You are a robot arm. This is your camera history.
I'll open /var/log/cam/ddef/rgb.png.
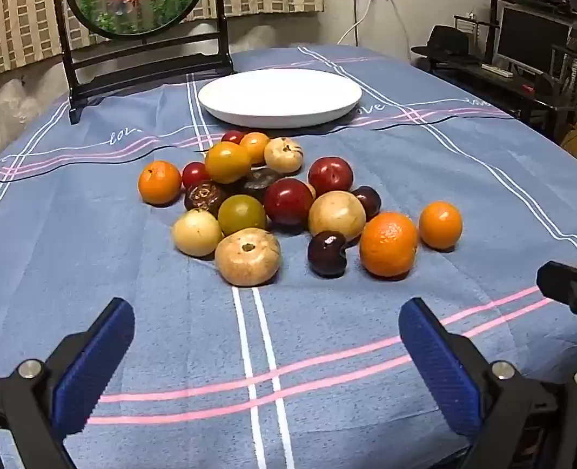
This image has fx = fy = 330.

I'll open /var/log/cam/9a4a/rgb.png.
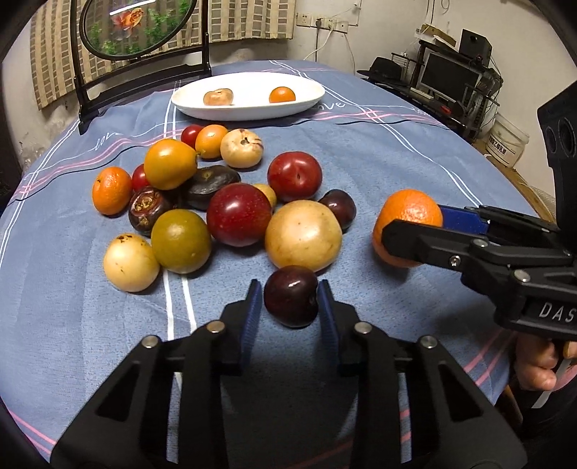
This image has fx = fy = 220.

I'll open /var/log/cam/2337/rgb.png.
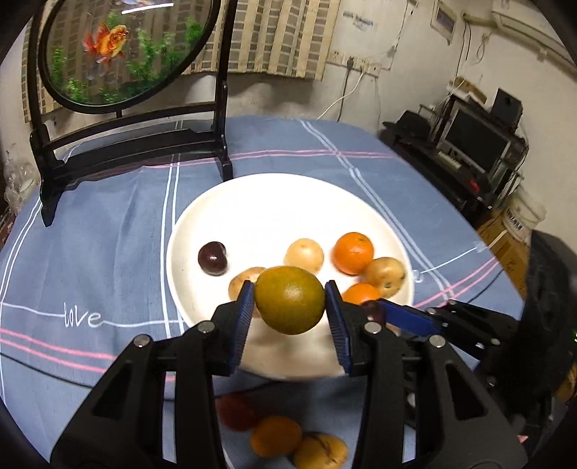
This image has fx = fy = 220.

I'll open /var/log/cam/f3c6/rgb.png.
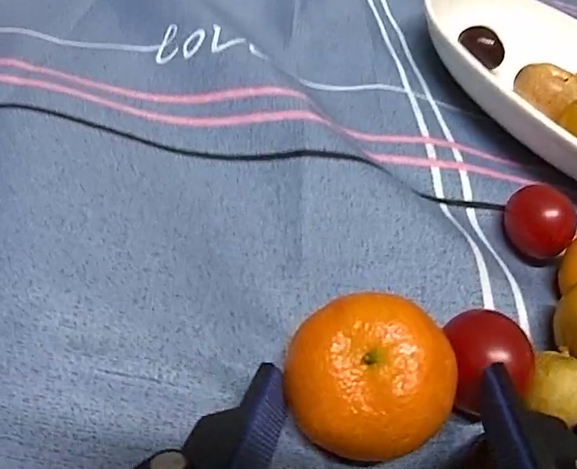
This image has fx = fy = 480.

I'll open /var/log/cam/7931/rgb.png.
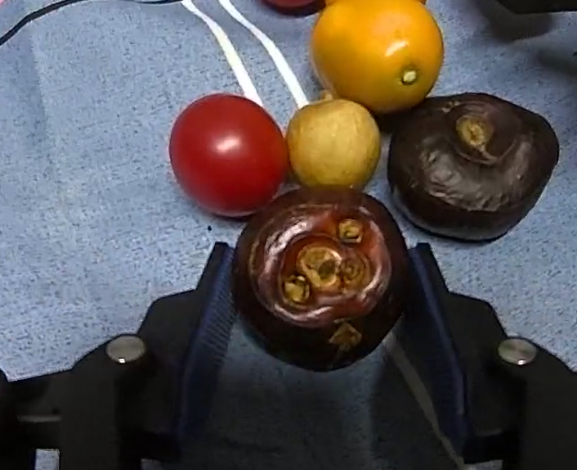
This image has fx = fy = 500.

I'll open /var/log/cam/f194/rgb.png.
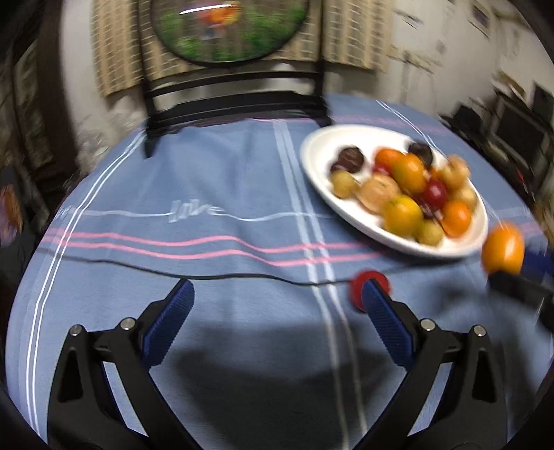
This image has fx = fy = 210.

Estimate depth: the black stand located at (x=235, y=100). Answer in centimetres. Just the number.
36.0
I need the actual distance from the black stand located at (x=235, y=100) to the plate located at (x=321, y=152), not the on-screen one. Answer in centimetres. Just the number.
22.5
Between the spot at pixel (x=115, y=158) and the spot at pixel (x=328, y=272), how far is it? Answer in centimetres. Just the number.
40.2
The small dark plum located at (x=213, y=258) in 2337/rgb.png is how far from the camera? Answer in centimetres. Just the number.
19.5
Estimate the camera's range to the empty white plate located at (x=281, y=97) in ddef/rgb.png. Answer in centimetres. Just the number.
52.6
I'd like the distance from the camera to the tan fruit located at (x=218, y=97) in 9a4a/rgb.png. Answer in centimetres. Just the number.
26.6
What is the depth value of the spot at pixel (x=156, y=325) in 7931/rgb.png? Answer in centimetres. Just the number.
9.2
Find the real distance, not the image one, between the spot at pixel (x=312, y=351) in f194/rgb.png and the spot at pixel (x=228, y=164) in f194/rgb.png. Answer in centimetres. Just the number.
23.5
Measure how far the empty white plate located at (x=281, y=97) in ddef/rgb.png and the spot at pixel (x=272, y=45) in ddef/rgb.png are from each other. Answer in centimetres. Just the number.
89.6
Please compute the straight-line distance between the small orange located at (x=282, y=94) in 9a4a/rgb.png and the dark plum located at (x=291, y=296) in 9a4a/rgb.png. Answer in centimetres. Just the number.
27.2
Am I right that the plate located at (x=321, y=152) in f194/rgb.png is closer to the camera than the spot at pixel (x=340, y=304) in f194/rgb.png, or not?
No.
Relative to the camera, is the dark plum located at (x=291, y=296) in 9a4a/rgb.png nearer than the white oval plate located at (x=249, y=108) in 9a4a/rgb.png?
Yes.
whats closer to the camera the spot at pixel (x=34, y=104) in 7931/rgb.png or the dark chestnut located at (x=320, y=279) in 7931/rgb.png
dark chestnut located at (x=320, y=279) in 7931/rgb.png
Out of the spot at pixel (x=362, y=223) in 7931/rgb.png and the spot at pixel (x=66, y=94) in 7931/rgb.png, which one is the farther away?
spot at pixel (x=66, y=94) in 7931/rgb.png
